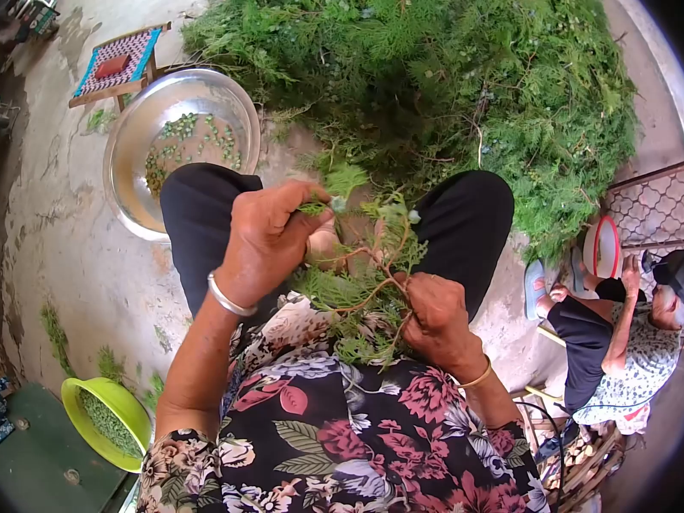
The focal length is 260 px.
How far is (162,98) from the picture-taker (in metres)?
0.52

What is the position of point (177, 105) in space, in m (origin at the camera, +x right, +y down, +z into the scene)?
(-0.485, -0.452, 0.577)

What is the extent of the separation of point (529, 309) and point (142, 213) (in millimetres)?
1341

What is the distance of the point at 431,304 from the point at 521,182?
2.387ft

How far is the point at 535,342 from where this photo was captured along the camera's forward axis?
880 mm

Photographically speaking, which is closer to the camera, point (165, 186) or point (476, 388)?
point (476, 388)

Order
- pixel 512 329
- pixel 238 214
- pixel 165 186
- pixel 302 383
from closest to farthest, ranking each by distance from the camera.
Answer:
pixel 238 214, pixel 302 383, pixel 165 186, pixel 512 329

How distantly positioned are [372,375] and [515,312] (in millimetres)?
895

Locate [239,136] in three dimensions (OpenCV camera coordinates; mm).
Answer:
(-291, -345, 659)

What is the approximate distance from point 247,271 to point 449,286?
7.70 inches

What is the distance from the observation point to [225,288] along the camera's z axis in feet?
0.68

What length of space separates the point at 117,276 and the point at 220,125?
24.13 inches

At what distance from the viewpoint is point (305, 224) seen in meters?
0.22

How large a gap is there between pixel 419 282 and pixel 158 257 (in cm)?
75.8

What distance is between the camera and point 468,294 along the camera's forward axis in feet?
1.32

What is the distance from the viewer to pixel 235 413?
20.5 cm

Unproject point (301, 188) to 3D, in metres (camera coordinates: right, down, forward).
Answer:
(-0.031, -0.053, 0.199)

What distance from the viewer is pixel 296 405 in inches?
7.76

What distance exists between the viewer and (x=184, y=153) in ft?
2.10

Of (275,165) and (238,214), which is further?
(275,165)

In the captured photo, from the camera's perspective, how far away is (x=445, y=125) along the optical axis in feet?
2.03

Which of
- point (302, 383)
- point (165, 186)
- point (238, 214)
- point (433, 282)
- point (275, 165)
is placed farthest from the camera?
point (275, 165)

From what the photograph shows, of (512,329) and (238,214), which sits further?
(512,329)
